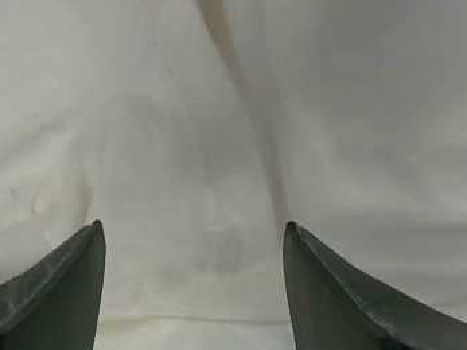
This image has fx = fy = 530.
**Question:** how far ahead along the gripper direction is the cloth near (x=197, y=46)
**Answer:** 0.072 meters

